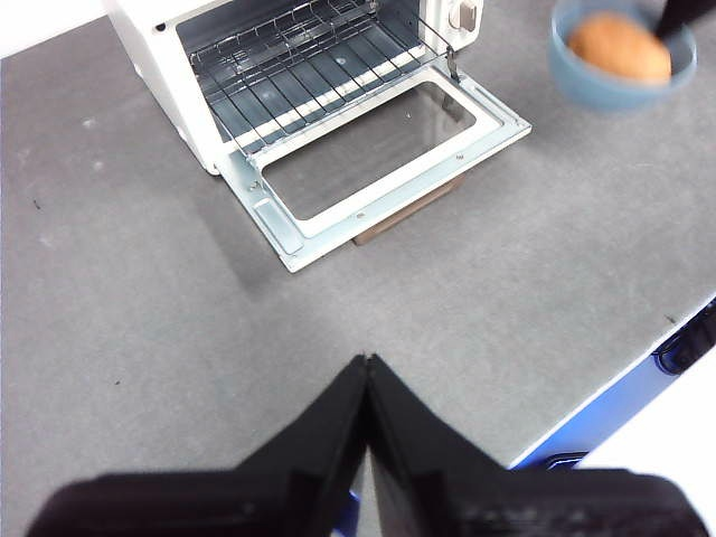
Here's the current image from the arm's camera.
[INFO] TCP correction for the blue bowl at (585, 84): 17.5 cm to the right / 6.7 cm up.
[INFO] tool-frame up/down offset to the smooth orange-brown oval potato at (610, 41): 9.8 cm up.
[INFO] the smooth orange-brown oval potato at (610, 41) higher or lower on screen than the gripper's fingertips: Higher.
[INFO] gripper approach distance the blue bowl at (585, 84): 33.2 cm.
